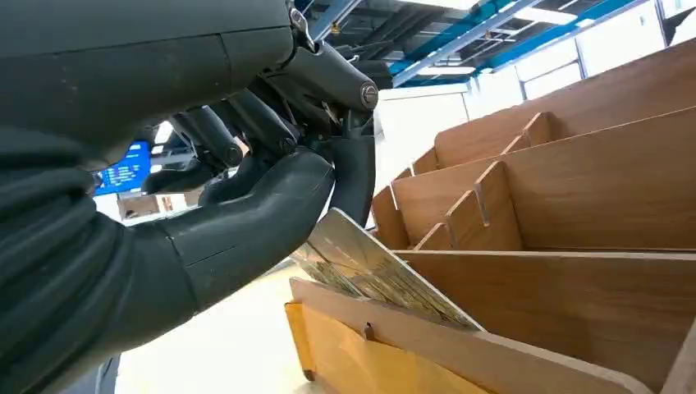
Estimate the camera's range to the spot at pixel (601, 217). 15.5 cm
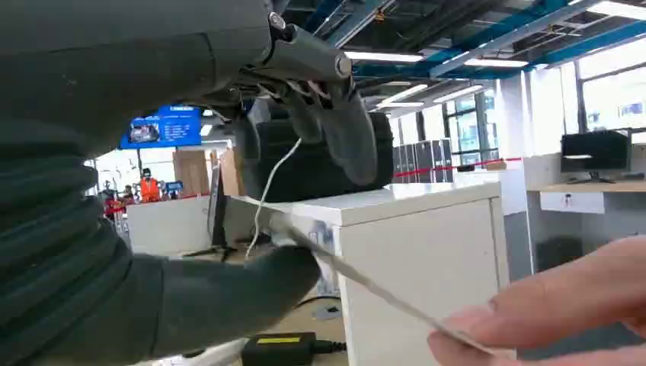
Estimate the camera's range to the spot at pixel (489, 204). 36.1 cm
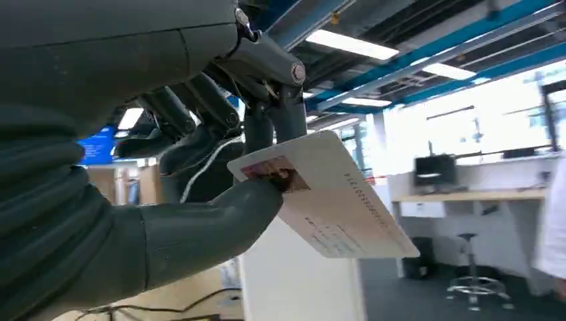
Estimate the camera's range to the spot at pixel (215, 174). 49.7 cm
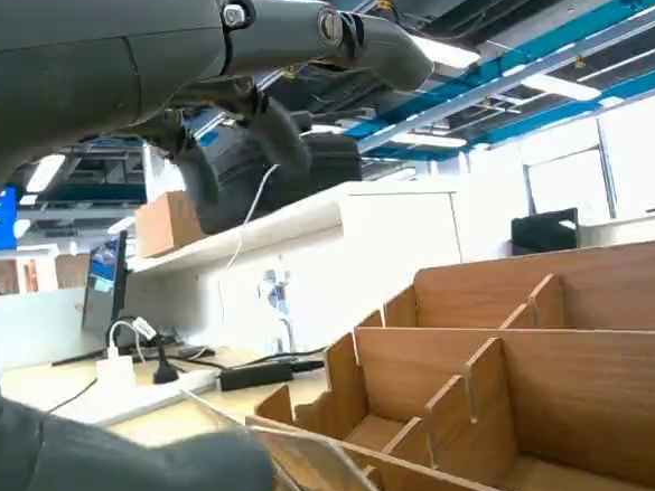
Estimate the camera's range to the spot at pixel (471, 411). 18.5 cm
